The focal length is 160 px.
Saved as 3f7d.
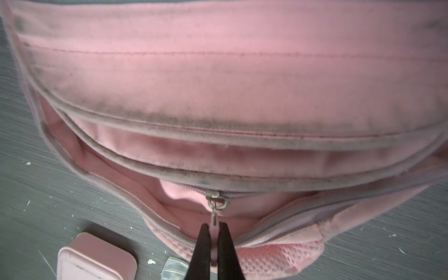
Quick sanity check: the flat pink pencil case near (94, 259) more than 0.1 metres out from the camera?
yes
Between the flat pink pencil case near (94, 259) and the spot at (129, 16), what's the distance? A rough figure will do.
about 0.23 metres
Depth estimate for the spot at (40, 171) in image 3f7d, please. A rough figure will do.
about 0.20 metres
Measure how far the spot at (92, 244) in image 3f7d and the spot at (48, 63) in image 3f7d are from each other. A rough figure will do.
about 0.19 metres
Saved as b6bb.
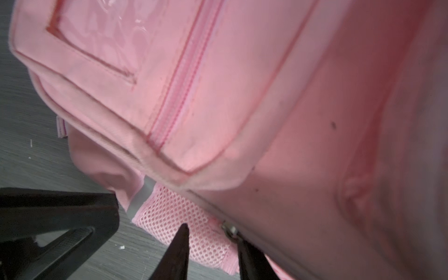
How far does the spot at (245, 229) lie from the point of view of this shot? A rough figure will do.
about 0.08 metres
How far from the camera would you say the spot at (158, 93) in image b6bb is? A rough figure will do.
about 0.07 metres
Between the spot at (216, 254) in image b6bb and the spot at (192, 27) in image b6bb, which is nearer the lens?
the spot at (192, 27) in image b6bb
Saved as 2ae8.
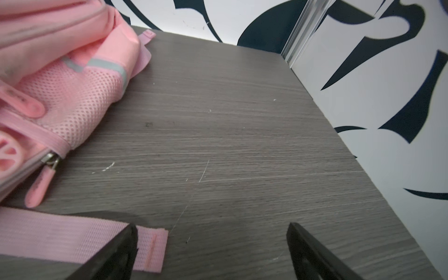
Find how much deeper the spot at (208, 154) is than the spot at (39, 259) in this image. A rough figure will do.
about 0.07 metres
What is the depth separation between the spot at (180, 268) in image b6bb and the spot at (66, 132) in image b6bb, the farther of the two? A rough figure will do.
about 0.12 metres
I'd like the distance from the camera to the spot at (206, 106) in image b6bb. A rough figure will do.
about 0.07 metres
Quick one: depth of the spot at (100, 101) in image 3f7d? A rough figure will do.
about 0.10 metres
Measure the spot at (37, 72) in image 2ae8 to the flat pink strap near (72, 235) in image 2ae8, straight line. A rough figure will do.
about 0.13 metres
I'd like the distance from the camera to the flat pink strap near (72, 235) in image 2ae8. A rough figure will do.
about 0.11 metres
